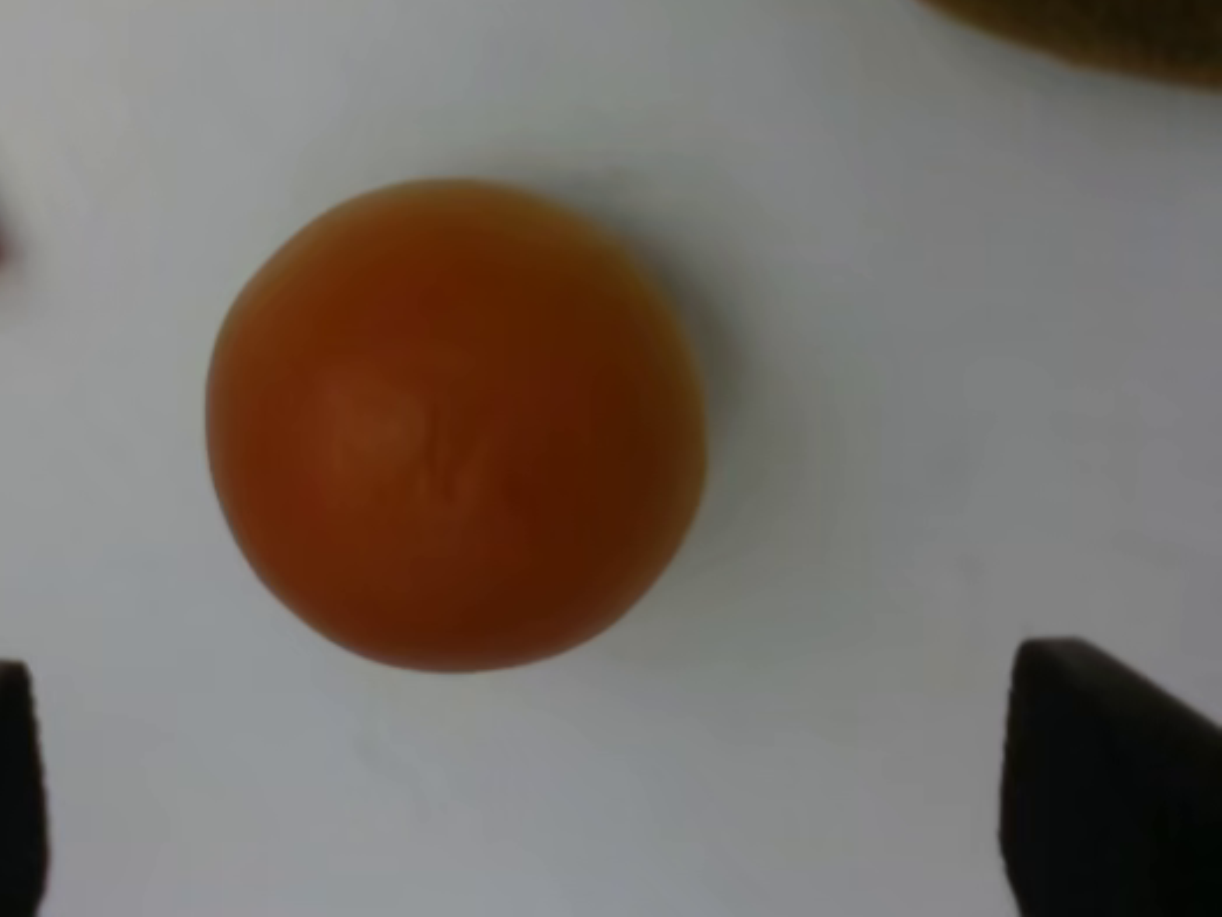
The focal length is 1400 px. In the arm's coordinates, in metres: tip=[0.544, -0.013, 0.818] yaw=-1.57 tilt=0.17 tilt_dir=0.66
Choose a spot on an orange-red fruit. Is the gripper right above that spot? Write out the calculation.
Orange-red fruit: at (455, 423)
Going straight down, the gripper lands at: (553, 530)
Gap right in the picture ≈ -0.011 m
Gap up in the picture ≈ 0.013 m
Picture right, in the arm's axes = (cos(yaw), sin(yaw)) = (cos(-1.57), sin(-1.57)) = (0.001, -1.000)
Picture up, in the arm's axes = (-sin(yaw), cos(yaw)) = (1.000, 0.001)
Move = gap right × picture right + gap up × picture up = -0.011 × (0.001, -1.000) + 0.013 × (1.000, 0.001) = (0.013, 0.011) m
Goal = tip + move = (0.544, -0.013) + (0.013, 0.011) = (0.557, -0.002) m
Length of the move = √(0.013² + 0.011²) = 0.017 m
Lined up (within 0.02 m)? 0.017 < 0.02, so yes
